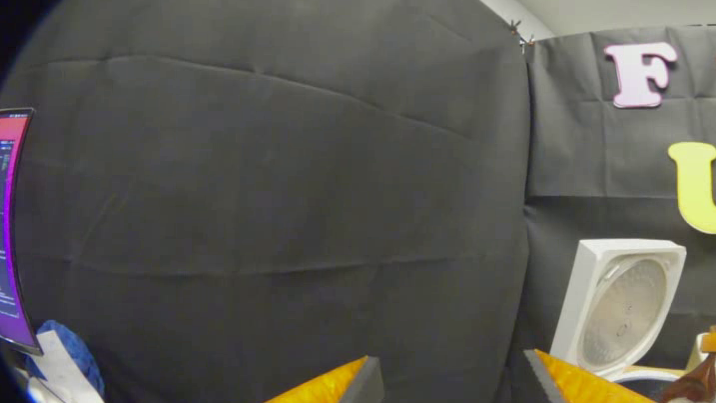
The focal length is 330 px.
Looking through the camera, the open lid located at column 622, row 305 is about 13.3 in away.
A string stretched from the open lid located at column 622, row 305 to pixel column 403, row 244 would measure 20.9 in.
Depth-wise, of pixel column 536, row 231 and pixel column 389, row 221, the nearer is pixel column 389, row 221.
